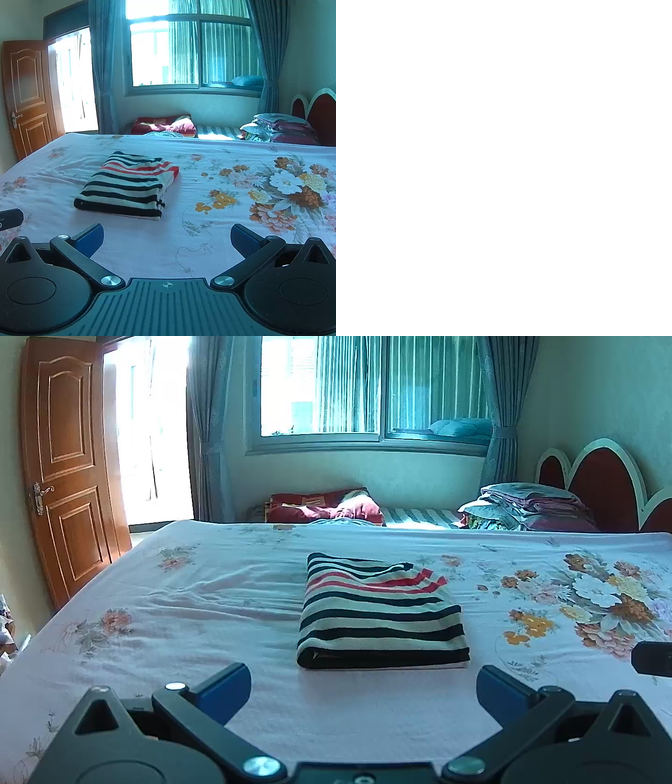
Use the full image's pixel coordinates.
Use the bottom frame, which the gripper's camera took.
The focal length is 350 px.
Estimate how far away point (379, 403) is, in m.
2.044
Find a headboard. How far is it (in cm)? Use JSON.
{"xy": [607, 487], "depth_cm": 148.5}
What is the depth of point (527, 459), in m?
2.144
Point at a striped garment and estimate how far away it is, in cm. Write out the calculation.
Position in the image: (381, 616)
Edges: (302, 610), (461, 614)
Size in pixels = √((461 - 302)² + (614 - 610)²) = 159 px
Real size ≈ 21.6 cm
Depth = focal length × real size / size in pixels = 350 × 21.6 / 159 = 47.5 cm
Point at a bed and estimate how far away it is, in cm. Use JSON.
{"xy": [140, 622], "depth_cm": 45.7}
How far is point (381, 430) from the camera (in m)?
2.116
